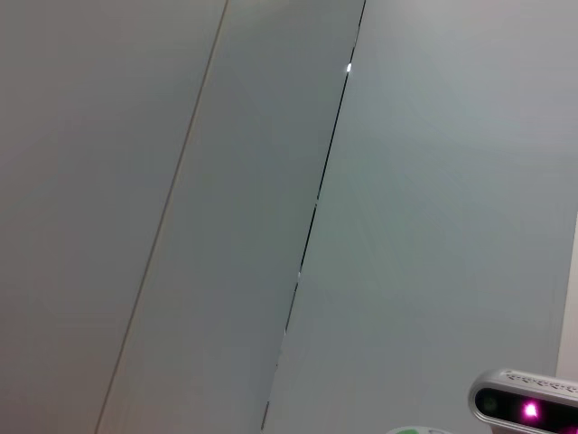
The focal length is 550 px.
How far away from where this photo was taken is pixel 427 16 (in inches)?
38.74

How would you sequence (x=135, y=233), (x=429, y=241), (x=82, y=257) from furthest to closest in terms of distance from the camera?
(x=429, y=241) → (x=135, y=233) → (x=82, y=257)

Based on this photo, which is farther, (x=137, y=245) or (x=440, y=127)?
(x=440, y=127)

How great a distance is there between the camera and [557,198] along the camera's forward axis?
0.820 metres

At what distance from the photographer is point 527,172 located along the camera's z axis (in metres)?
0.844

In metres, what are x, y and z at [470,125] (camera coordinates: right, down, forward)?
(0.305, -0.153, 0.897)

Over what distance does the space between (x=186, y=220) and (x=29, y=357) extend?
0.721 feet

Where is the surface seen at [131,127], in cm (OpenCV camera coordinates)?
(-13.9, -8.5, 50.8)

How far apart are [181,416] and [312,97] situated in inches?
20.20

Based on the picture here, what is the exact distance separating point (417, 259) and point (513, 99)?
0.298 m

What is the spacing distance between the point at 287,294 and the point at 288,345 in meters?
0.085

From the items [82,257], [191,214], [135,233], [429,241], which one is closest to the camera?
[82,257]

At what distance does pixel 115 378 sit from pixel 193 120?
0.905ft

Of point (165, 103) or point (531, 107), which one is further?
point (531, 107)

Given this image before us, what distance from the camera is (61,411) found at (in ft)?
1.579

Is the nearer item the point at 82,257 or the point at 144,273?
the point at 82,257

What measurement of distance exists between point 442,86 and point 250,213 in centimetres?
42.8

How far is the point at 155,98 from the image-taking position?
0.534 meters

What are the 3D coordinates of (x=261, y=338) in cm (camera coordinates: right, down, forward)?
(-3.2, 18.1, 83.6)

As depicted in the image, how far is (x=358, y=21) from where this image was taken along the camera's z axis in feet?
3.365

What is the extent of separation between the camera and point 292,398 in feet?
2.885

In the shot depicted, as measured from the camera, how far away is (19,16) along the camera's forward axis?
391 mm

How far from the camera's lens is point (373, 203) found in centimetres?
92.0
